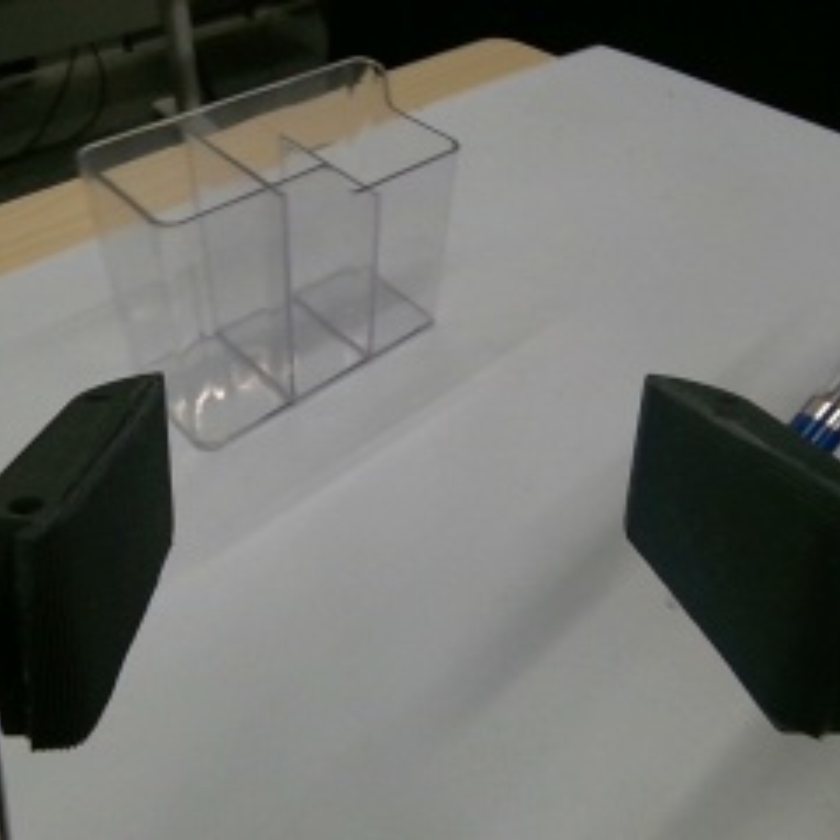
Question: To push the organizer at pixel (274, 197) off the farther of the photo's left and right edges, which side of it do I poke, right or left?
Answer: Left.

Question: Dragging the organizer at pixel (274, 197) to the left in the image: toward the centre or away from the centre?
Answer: Away from the centre.

